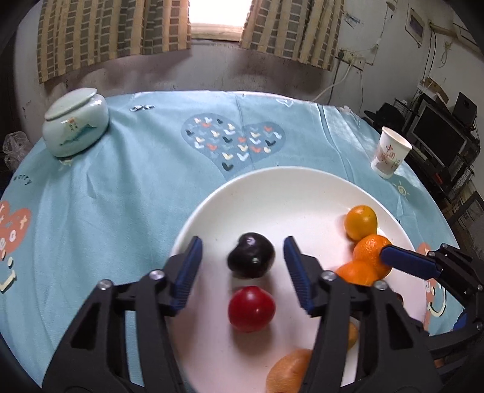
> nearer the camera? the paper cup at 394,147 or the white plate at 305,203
the white plate
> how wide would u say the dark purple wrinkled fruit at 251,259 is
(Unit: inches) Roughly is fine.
~1 inch
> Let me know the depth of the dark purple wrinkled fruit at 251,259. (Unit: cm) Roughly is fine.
~12 centimetres
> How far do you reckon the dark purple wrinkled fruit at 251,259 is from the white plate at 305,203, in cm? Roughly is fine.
~10 centimetres
